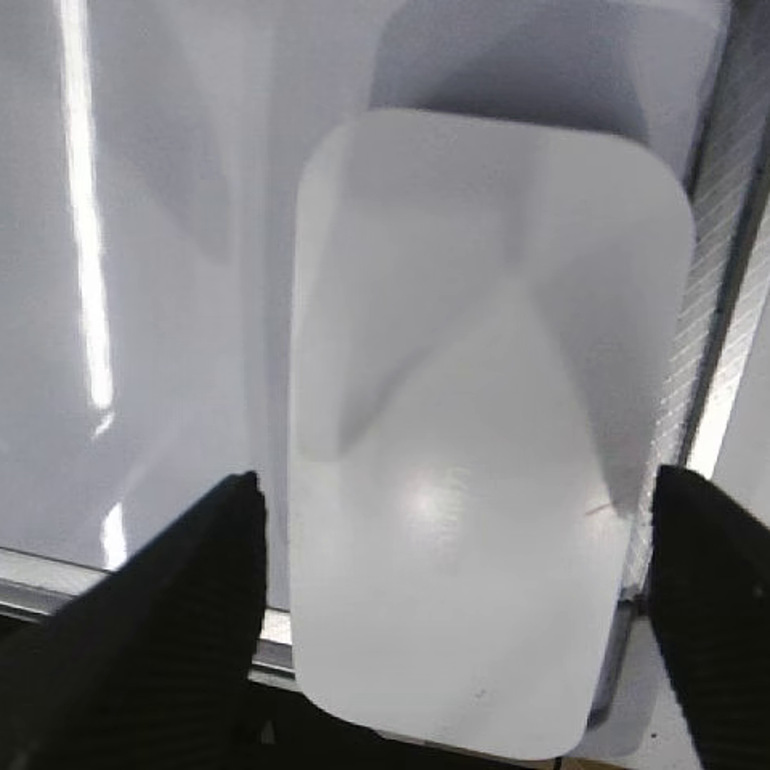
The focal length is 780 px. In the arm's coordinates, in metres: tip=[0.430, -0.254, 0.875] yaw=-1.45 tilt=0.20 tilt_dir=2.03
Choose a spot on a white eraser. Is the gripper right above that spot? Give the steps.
White eraser: at (490, 401)
Where the gripper would land: (467, 466)
Offset right in the image ≈ 0.003 m
Offset up in the image ≈ 0.012 m
Image right, in the arm's axes = (cos(yaw), sin(yaw)) = (cos(-1.45), sin(-1.45)) = (0.121, -0.993)
Image up, in the arm's axes = (-sin(yaw), cos(yaw)) = (0.993, 0.121)
Move = offset right × image right + offset up × image up = 0.003 × (0.121, -0.993) + 0.012 × (0.993, 0.121) = (0.012, -0.002) m
New position = tip + move = (0.430, -0.254) + (0.012, -0.002) = (0.442, -0.256) m
Length of the move = √(0.012² + (-0.002)²) = 0.012 m
Lined up (within 0.02 m)? 0.012 < 0.02, so yes
